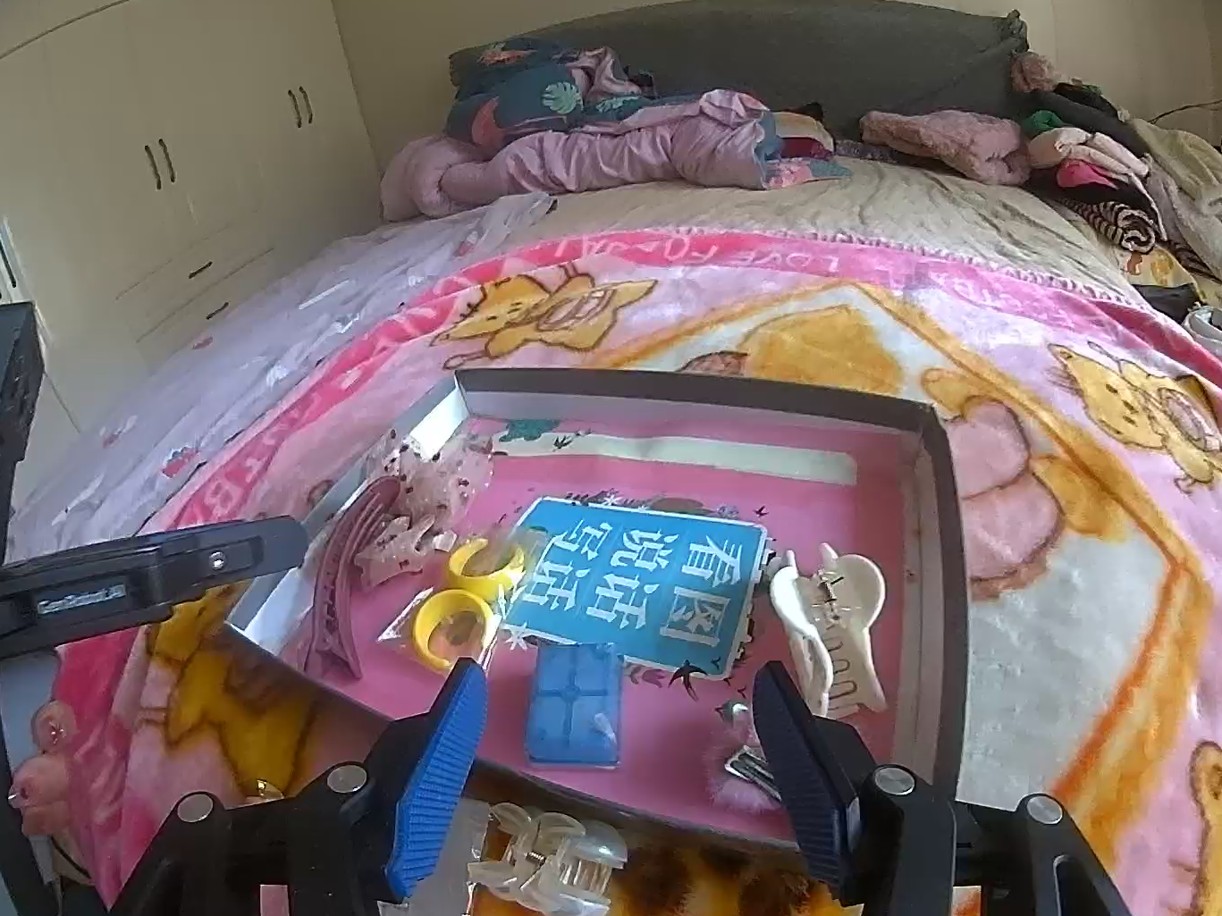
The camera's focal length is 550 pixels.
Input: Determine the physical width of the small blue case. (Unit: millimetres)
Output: Roughly 32 millimeters.
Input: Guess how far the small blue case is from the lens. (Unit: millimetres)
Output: Roughly 179 millimeters.
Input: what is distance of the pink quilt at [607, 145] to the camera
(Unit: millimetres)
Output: Roughly 1055 millimeters.
